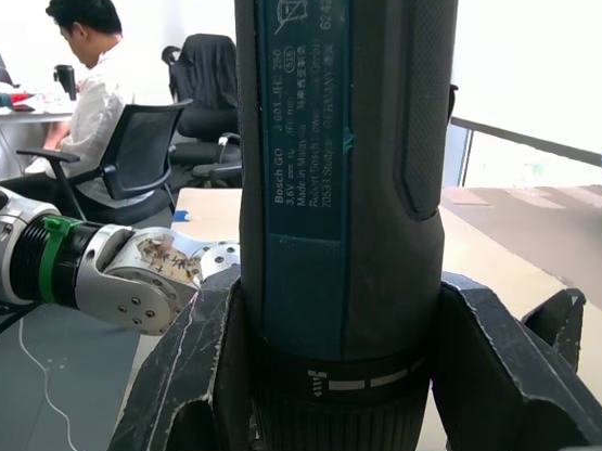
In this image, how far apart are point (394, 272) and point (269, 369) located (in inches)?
1.16

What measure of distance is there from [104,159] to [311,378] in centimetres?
159.3

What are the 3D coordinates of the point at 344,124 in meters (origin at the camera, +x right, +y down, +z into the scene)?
(0.006, -0.015, 0.062)

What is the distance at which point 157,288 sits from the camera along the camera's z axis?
0.242 m

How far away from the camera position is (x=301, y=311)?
0.234 feet

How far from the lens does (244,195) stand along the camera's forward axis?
7.2 cm

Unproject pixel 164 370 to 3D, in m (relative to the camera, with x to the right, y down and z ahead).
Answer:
(-0.020, 0.021, 0.062)

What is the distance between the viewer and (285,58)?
0.203ft

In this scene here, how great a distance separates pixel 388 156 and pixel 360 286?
0.82 inches

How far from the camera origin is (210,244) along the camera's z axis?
10.20 inches

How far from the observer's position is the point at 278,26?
0.061 metres

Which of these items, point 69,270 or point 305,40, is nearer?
point 305,40

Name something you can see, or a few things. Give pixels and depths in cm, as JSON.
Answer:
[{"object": "seated person", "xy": [90, 93], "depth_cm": 155.9}]

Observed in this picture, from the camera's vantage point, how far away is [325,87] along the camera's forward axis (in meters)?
0.061

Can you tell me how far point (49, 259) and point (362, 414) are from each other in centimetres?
22.6

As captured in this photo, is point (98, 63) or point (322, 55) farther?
point (98, 63)

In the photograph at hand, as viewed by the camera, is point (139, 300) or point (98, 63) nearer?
point (139, 300)

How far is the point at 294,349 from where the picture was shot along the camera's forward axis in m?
0.074
